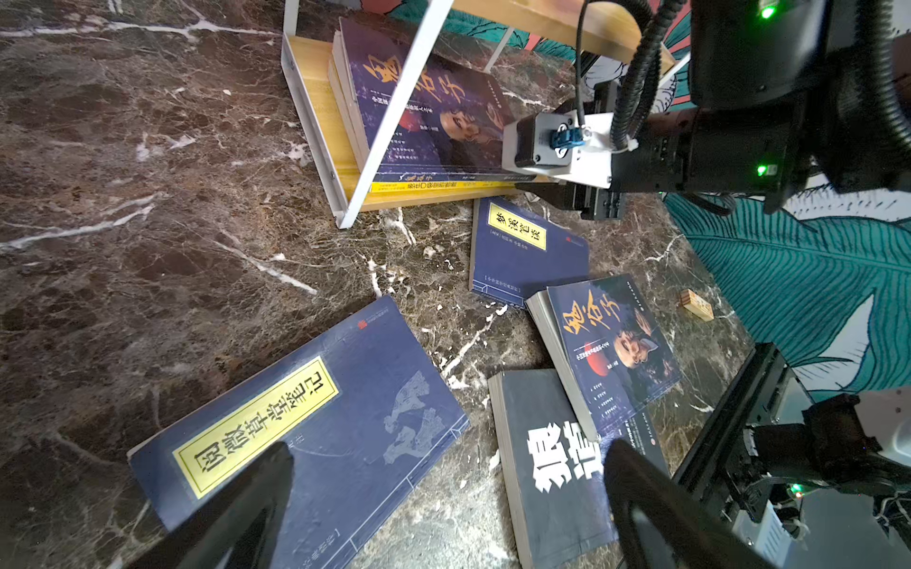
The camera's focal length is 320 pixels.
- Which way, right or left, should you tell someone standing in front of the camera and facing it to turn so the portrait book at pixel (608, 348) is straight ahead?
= left
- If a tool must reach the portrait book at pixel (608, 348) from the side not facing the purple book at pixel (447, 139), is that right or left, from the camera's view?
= right
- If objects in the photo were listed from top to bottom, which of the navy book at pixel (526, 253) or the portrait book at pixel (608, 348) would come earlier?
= the navy book
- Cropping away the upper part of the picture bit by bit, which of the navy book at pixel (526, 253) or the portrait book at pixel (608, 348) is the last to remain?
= the portrait book
